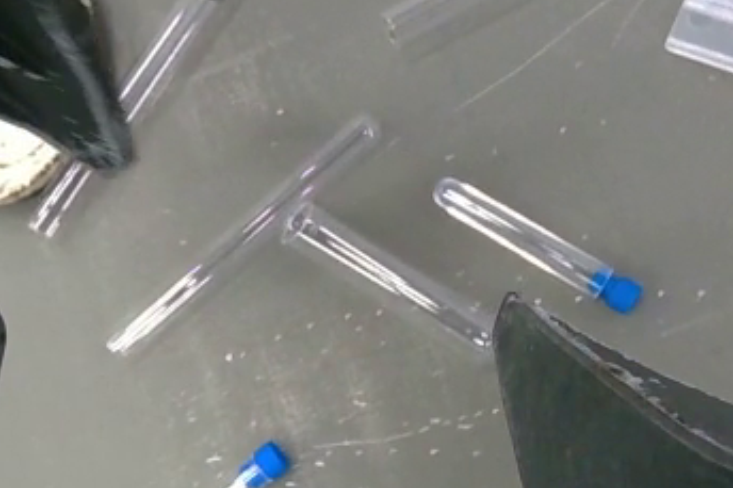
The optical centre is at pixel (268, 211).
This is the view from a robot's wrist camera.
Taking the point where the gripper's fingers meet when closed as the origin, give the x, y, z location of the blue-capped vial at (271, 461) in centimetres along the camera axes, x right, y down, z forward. (0.5, 7.5, 17.1)
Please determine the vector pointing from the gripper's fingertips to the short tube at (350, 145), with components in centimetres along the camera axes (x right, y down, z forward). (4.0, -4.9, 21.7)
